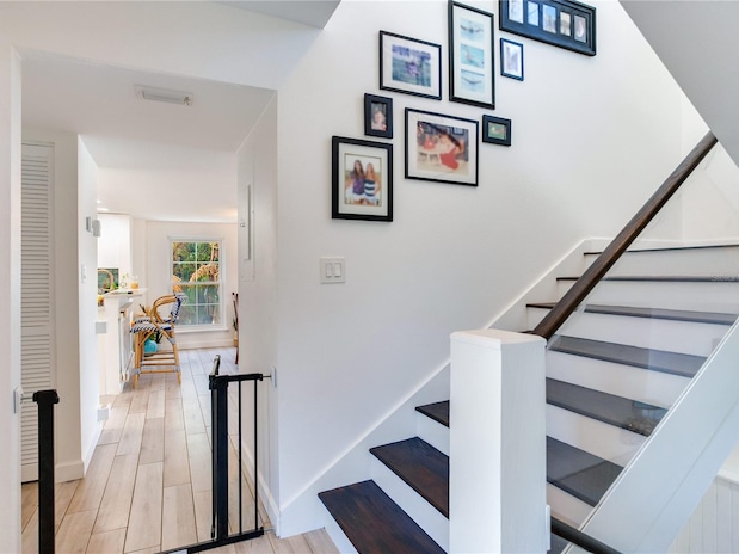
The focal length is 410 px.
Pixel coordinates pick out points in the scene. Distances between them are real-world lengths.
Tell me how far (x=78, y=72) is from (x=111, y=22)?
0.91ft

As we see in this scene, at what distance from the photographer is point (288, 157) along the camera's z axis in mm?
1963

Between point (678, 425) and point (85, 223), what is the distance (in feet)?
10.9

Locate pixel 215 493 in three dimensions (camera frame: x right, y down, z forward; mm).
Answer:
(-738, 1039, 1985)

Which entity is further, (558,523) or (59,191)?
(59,191)

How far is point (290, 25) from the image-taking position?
1924mm

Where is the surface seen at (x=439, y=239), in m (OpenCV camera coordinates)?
(0.39, -0.21, 2.30)

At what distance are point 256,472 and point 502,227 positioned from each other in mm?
1948

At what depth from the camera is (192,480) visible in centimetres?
253

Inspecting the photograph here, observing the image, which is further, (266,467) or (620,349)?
(266,467)

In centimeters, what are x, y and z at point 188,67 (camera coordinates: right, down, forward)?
(-78, -91, 179)

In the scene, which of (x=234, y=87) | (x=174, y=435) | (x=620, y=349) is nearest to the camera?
(x=620, y=349)

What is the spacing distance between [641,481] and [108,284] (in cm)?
669

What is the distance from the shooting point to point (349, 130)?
81.8 inches

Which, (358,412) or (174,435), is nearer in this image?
(358,412)

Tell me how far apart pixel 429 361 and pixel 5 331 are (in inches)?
73.5

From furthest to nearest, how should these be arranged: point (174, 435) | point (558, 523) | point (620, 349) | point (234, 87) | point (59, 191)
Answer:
1. point (174, 435)
2. point (59, 191)
3. point (234, 87)
4. point (620, 349)
5. point (558, 523)

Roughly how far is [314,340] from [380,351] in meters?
0.36

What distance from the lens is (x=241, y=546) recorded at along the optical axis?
6.27ft

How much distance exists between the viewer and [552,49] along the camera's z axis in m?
2.64

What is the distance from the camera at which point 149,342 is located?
17.7ft

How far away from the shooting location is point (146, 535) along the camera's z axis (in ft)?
6.55

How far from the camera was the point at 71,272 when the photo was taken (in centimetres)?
252
